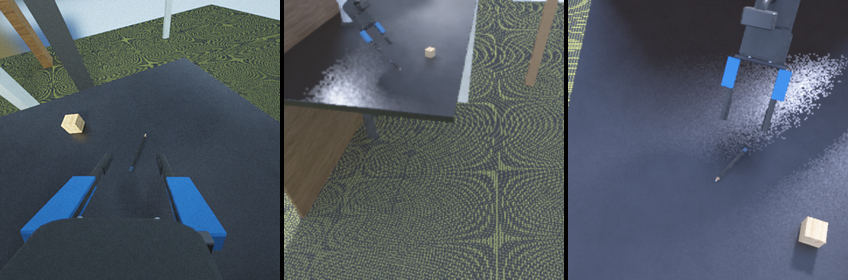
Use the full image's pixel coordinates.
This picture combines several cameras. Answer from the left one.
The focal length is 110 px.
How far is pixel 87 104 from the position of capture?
1.139 ft

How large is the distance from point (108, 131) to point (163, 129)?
13.6cm

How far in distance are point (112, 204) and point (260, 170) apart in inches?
10.90

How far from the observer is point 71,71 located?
4.560 feet

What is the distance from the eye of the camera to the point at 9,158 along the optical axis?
0.886ft

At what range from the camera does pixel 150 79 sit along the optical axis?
0.386 metres

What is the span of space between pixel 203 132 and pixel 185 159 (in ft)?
0.270

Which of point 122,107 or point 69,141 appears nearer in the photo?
point 69,141

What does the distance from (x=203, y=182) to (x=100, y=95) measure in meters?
0.365

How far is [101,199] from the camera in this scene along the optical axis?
0.676 feet

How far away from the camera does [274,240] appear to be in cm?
16.0

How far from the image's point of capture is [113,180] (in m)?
0.222

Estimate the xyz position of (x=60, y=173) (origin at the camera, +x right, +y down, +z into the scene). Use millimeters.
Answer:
(-169, 71, 239)

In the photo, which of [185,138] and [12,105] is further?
[12,105]

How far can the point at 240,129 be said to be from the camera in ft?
0.838

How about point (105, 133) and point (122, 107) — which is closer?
point (105, 133)

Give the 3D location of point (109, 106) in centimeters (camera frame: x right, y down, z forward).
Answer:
(-9.1, -9.8, 33.3)

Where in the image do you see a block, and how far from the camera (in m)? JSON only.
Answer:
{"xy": [73, 123], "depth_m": 0.264}
